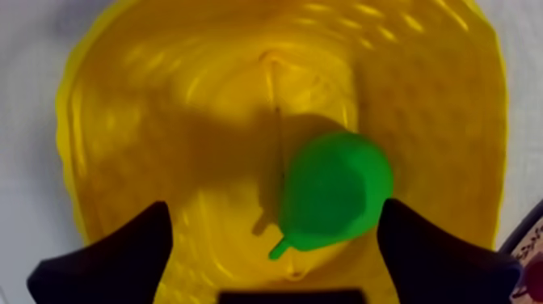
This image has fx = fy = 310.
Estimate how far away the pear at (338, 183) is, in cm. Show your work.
Physical size ≈ 7.3 cm
Opposite edges: (326, 246), (349, 132)
Size in the image = √((349 - 326)² + (246 - 132)²) = 116 px
Depth = focal length · physical size / size in the image = 310 · 7.3 / 116 = 19.5 cm
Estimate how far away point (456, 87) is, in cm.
13.9
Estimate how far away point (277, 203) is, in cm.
21.8
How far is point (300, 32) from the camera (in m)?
0.183
